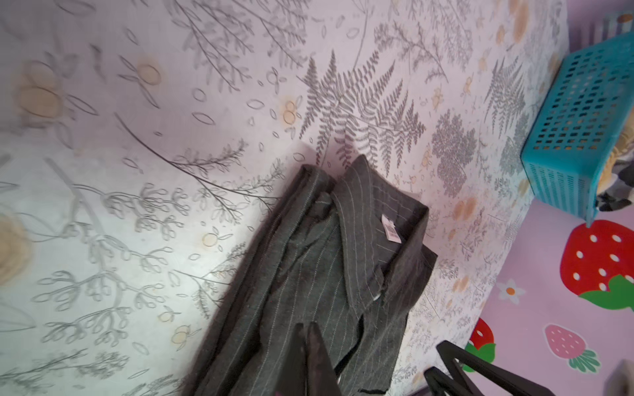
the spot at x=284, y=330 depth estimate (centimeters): 16
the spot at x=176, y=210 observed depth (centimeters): 13
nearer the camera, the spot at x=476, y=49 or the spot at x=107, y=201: spot at x=107, y=201
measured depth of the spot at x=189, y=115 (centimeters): 12
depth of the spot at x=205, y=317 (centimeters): 16
